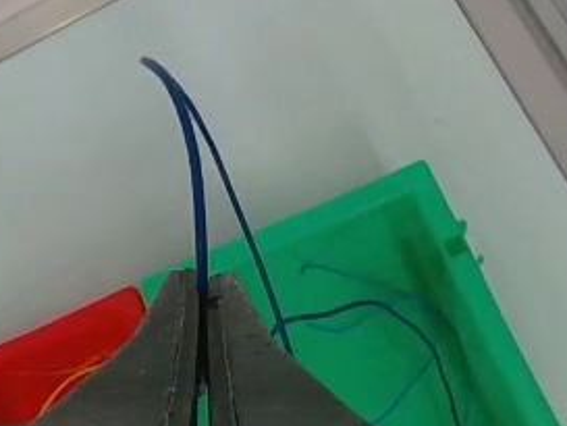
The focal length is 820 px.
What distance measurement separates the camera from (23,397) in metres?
0.367

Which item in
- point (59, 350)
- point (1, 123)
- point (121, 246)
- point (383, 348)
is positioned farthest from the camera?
point (1, 123)

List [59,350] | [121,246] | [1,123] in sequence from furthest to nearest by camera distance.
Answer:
1. [1,123]
2. [121,246]
3. [59,350]

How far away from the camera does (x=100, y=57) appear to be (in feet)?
1.412

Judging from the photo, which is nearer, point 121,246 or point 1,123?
point 121,246

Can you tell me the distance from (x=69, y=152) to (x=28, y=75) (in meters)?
0.054

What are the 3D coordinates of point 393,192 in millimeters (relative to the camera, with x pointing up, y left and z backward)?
(8, -40, -305)

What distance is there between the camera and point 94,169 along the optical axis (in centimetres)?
41.6

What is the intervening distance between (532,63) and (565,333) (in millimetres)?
134

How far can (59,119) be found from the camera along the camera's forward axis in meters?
0.426

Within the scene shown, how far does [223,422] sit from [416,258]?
287 millimetres

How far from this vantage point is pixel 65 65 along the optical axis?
1.420 ft

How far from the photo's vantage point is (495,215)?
0.379 metres

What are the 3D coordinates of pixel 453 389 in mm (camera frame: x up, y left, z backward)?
(-76, -73, -360)

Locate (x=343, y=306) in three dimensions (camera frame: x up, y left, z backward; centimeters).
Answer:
(-4.2, -2.6, -37.3)

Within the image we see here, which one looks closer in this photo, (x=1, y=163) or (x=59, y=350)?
(x=59, y=350)

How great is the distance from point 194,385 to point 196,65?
0.342 metres

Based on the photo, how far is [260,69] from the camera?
0.414m

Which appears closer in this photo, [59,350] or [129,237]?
[59,350]

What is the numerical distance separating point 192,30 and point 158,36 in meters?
0.018

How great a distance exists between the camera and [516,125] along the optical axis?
388 mm

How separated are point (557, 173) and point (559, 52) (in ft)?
0.221

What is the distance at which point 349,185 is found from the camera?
39.3 cm
